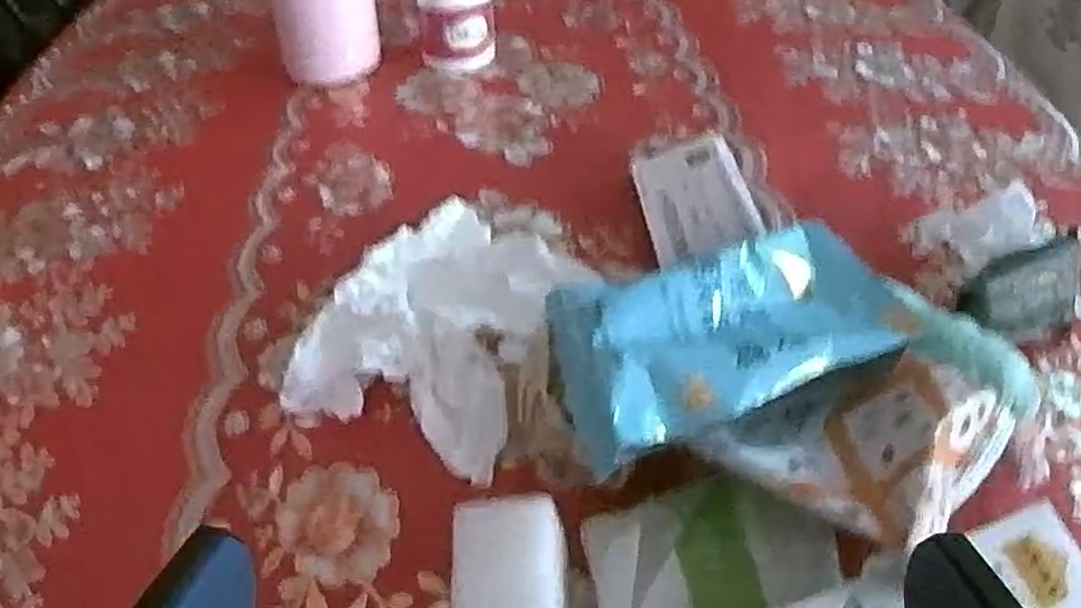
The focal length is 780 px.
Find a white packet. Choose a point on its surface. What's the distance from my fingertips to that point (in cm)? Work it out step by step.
Where the fingertips would meet: pixel (579, 531), depth ~ 13.1 cm
White packet: pixel (511, 601), depth ~ 20.5 cm
Forward = object depth - fingertip depth = 20.5 - 13.1 = 7.4 cm
Right of the fingertips ~ -1.9 cm
Down from the fingertips ~ 4.0 cm
Straight-line distance = sqrt(forward**2 + right**2 + down**2) = sqrt(7.4**2 + (-1.9)**2 + 4.0**2) = 8.6 cm
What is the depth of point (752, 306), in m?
0.261
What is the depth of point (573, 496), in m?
0.272
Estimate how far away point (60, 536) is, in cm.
25.0
